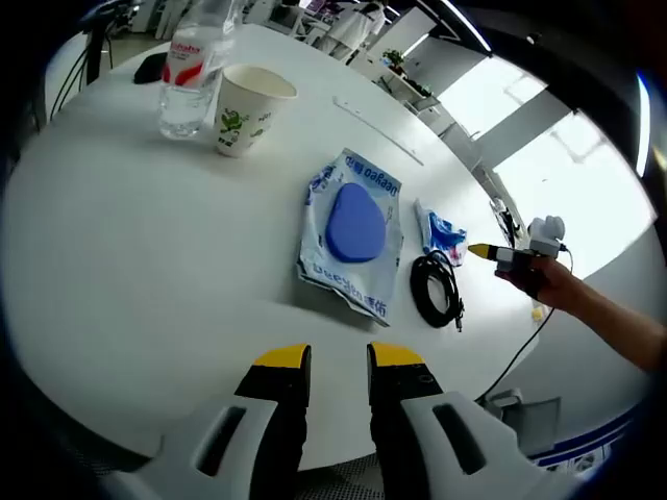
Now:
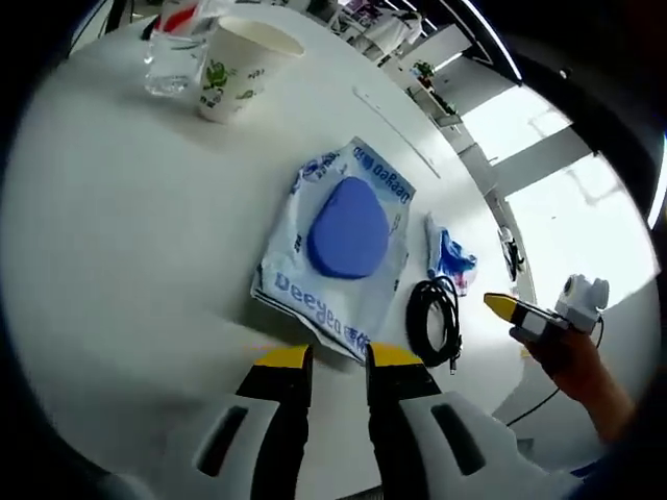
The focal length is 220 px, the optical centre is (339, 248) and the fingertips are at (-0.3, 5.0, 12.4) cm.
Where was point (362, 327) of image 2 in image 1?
[377, 296]
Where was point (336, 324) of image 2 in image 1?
[358, 294]
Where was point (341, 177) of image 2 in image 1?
[340, 185]
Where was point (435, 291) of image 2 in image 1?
[431, 264]
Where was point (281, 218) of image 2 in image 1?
[305, 224]
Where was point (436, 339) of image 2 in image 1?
[439, 303]
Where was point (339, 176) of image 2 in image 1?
[338, 184]
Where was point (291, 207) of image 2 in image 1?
[310, 215]
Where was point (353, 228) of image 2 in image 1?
[357, 223]
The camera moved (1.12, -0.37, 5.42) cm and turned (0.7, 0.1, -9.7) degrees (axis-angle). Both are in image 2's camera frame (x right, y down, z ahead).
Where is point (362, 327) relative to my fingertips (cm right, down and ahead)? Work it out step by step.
Same point in image 1: (377, 296)
Lens distortion: too large to triangulate
Estimated depth ≈ 16.2 cm
Right of the camera ≈ 1.8 cm
Down from the camera ≈ 6.2 cm
Offset = (right, down, depth) - fingertips = (1.8, 6.2, 16.2) - (-0.3, 5.0, 12.4) = (2.1, 1.2, 3.8) cm
Would closing now pinch that exact spot? no
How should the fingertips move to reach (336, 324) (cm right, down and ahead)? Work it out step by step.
Same point in image 1: (358, 294)
Lens distortion: small
Corrected for the turn = (358, 294) rotated by (-0.7, -0.1, 9.7) degrees = (349, 299)
Parallax in y = 299 - 324 = -25 px
Pixels from centre = 299 - 248 = 51 px
Depth = (focal length * move down - pixels from centre * move ahead) / parallax = (220 * (-0.37) - 51 * 5.42) / (-25) = (-81.4 - 276.42) / (-25) = -357.82 / (-25) = 14.3 cm
Right of the camera ≈ -0.2 cm
Down from the camera ≈ 5.2 cm
Offset = (right, down, depth) - fingertips = (-0.2, 5.2, 14.3) - (-0.3, 5.0, 12.4) = (0.1, 0.2, 1.9) cm
Would closing now pinch that exact spot? no
